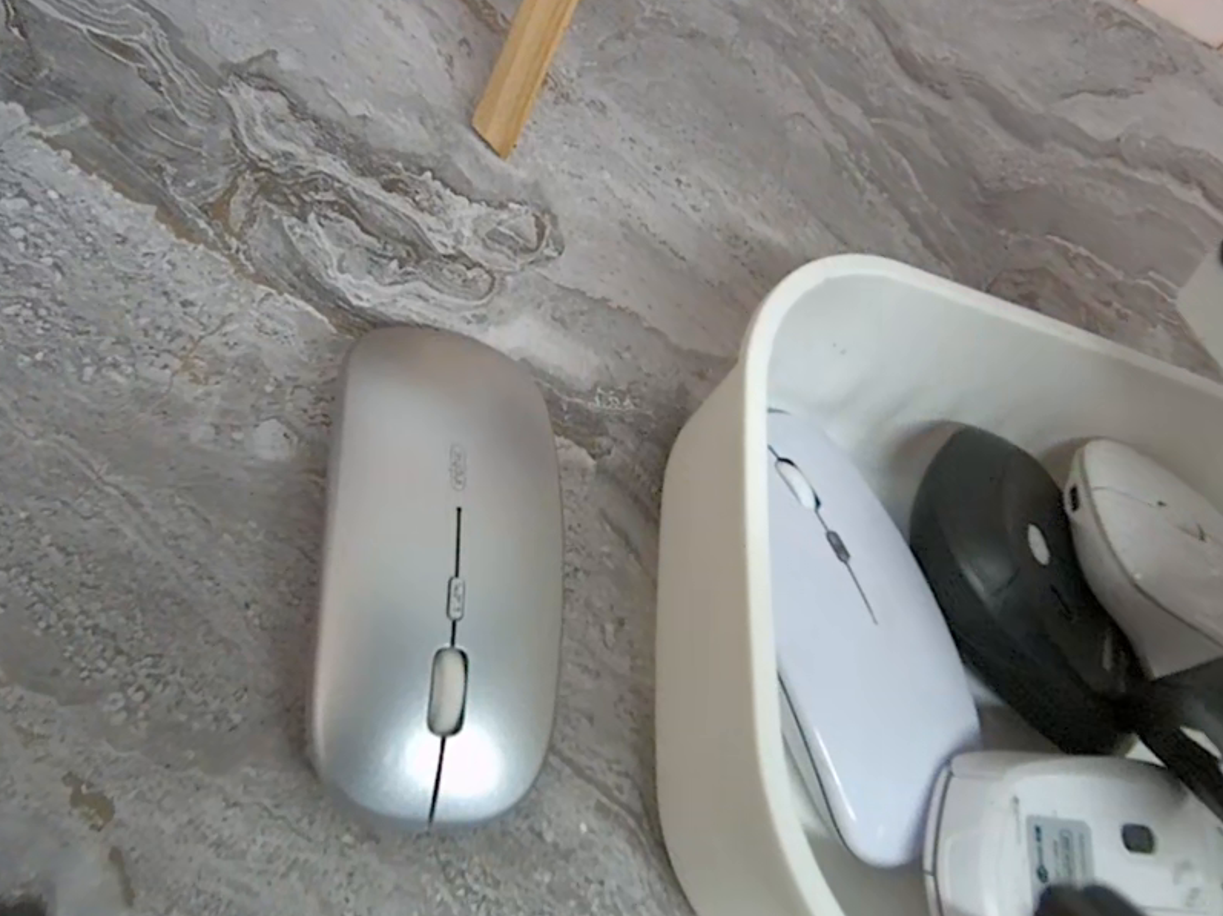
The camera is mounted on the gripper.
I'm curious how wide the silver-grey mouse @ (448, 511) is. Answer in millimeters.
About 53 mm
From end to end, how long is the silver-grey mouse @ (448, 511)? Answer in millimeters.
About 105 mm
